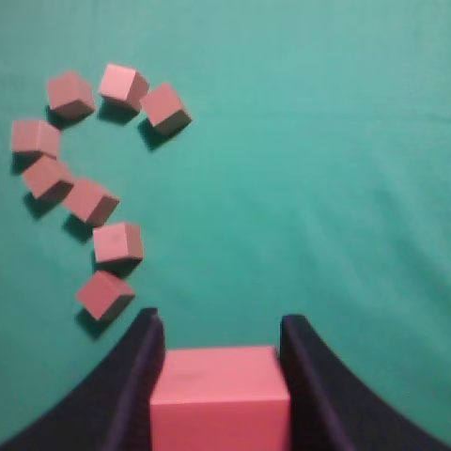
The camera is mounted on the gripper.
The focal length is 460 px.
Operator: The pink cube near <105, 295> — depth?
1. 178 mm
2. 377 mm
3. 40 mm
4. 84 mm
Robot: 2.
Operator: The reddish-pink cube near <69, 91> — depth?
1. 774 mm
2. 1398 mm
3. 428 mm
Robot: 3.
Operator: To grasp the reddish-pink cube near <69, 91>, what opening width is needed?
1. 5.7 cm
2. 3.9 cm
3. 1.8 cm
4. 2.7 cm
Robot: 2.
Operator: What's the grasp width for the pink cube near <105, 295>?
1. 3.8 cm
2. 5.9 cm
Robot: 1.
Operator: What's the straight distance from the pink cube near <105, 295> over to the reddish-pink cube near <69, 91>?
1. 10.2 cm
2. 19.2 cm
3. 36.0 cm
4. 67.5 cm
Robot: 2.
